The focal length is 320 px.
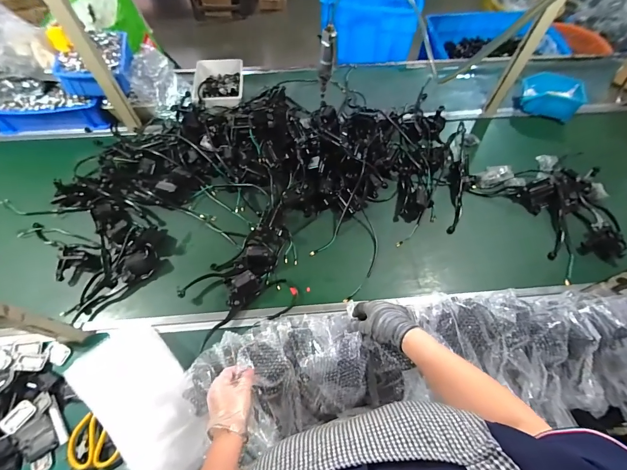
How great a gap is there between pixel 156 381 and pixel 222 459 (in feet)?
0.85

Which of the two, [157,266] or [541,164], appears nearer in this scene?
[157,266]

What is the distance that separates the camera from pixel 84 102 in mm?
976

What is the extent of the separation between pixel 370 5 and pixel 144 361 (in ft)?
4.48

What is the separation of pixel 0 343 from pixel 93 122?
0.68m

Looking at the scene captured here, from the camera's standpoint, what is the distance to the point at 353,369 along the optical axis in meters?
0.56

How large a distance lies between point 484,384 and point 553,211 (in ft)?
2.20

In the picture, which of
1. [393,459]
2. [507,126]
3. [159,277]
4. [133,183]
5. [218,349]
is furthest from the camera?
[507,126]

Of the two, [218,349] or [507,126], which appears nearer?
[218,349]

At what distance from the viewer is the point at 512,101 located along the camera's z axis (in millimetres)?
1146

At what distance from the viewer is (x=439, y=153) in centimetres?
97.6

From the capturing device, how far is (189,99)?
102.4 centimetres

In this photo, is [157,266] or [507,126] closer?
[157,266]

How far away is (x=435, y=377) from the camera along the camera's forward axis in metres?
0.49

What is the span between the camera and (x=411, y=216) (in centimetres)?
89.9

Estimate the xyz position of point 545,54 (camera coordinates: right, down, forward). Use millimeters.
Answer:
(990, -772, 1378)

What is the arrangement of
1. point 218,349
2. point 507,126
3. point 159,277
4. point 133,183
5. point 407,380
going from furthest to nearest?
1. point 507,126
2. point 133,183
3. point 159,277
4. point 218,349
5. point 407,380

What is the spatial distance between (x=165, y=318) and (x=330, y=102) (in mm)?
864

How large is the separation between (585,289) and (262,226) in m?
0.79

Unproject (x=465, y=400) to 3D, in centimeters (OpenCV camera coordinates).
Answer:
(21.3, 23.3, 45.3)

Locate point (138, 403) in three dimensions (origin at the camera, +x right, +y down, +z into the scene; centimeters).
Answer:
(-32.6, 31.5, 60.2)

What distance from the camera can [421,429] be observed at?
11.02 inches

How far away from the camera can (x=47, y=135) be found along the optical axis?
1.05 metres
